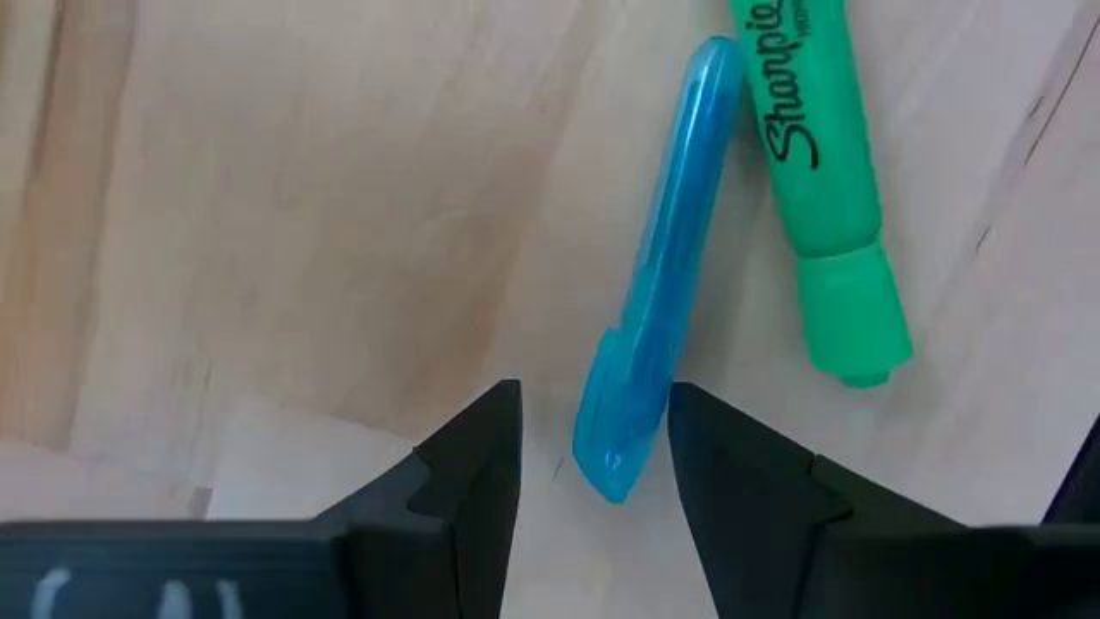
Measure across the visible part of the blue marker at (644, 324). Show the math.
Physical span ≈ 8.8 cm
Edge pixels: (598, 489), (726, 37)
Span in pixels = √((726 − 598)² + (489 − 37)²) = 470 px
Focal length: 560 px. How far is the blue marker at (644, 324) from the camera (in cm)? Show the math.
Depth = focal length × physical span / span in pixels = 560 × 8.8 / 470 = 10.5 cm
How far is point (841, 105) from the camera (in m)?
0.094
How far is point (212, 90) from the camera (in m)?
0.099
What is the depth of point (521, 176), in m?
0.108
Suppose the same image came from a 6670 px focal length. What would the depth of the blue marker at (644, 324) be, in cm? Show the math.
Depth = focal length × physical span / span in pixels = 6670 × 8.8 / 470 = 124.9 cm
